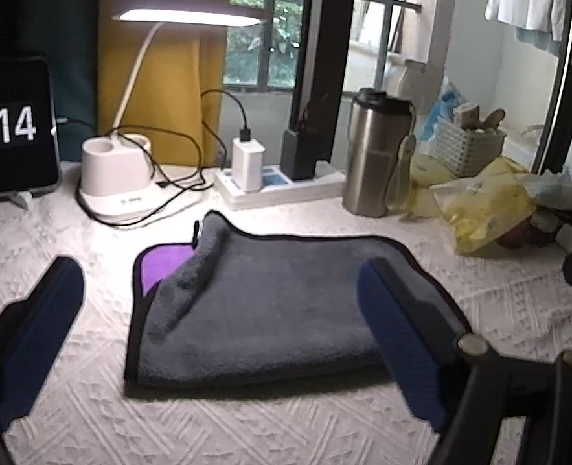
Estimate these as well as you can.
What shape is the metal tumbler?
It is roughly cylindrical, tapering slightly toward the bottom.
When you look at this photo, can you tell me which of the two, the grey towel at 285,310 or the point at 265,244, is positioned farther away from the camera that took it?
the point at 265,244
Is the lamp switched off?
No, it's lit.
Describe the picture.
A dark grey cloth with black edging and a purple patch showing at one corner lies on a white textured table cover between two gripper fingers, with a lit lamp, a power strip, a metal tumbler and a yellowish plastic bag behind it.
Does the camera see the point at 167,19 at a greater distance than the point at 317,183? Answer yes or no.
no
